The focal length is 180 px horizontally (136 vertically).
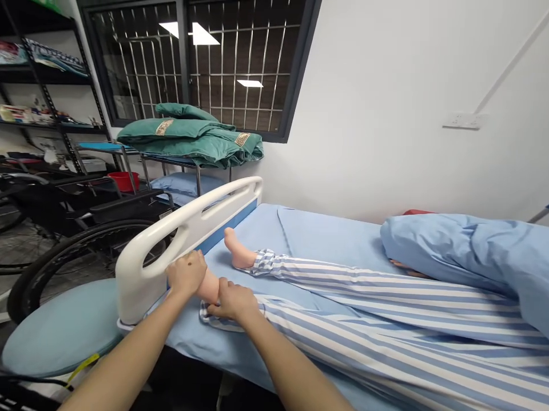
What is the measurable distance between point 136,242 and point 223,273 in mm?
310

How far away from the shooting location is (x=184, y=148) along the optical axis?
3.267 ft

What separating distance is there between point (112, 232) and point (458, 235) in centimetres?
120.3

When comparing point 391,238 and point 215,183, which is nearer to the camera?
point 391,238

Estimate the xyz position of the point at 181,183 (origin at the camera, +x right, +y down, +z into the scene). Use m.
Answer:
(-0.759, -0.242, 1.381)

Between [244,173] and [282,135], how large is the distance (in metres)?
0.52

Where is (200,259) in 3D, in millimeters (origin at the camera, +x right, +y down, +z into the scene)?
(-172, 166, 398)

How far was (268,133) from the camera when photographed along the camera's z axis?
1.36 m

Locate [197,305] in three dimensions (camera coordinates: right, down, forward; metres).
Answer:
(-0.196, 0.334, 0.432)

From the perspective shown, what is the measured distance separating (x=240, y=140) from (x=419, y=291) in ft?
3.92

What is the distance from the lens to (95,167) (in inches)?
67.58

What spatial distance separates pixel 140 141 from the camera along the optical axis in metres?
1.13

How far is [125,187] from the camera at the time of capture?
1593mm

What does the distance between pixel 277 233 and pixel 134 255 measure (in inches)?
22.46

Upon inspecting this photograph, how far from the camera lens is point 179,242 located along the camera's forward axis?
0.46m

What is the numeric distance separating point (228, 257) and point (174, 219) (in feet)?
0.99

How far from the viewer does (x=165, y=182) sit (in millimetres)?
1408

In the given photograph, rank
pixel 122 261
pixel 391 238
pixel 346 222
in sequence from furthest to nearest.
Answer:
pixel 346 222 > pixel 391 238 > pixel 122 261

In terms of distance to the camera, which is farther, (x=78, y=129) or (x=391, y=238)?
(x=78, y=129)

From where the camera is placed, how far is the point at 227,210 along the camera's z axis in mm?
681

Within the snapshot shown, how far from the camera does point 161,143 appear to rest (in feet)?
3.61

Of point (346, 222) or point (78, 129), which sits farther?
point (78, 129)

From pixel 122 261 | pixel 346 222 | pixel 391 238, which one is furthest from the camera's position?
pixel 346 222
